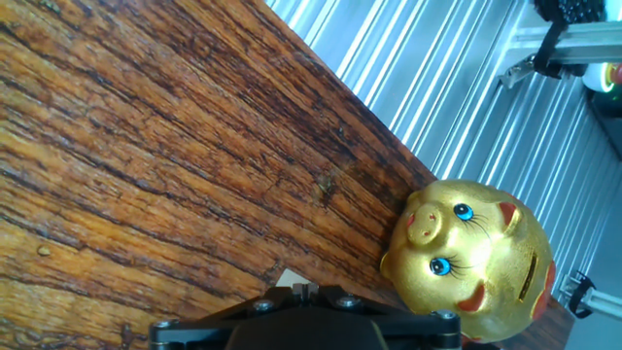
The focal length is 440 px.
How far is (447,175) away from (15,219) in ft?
1.225

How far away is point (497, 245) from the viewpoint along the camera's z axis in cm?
32.5

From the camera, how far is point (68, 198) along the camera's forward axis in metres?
0.233

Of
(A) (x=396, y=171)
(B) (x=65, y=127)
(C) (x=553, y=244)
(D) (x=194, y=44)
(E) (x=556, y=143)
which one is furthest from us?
(C) (x=553, y=244)

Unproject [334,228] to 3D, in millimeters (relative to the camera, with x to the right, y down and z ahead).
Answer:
(17, 48, 362)

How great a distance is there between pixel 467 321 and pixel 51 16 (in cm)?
33.0

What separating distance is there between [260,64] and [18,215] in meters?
0.163

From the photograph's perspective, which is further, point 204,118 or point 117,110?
point 204,118

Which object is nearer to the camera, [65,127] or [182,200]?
[65,127]

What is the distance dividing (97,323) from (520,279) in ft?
0.942

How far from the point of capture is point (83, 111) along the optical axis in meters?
0.231

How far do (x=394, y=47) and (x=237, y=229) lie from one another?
0.204 metres

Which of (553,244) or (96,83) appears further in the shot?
(553,244)

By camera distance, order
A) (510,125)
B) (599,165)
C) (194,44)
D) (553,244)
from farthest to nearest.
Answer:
(599,165), (553,244), (510,125), (194,44)

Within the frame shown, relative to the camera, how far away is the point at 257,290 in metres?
0.321

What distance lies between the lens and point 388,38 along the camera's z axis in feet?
1.214

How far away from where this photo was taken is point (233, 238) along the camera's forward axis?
301 mm

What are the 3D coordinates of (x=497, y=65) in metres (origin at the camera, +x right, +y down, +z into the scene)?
(0.201, -0.116, 0.484)

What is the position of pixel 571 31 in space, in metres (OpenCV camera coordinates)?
(0.267, -0.144, 0.456)

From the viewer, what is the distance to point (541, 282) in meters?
0.340

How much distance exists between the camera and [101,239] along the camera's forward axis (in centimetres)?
24.7

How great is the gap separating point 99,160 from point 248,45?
11.6 centimetres

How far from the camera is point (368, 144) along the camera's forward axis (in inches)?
14.67
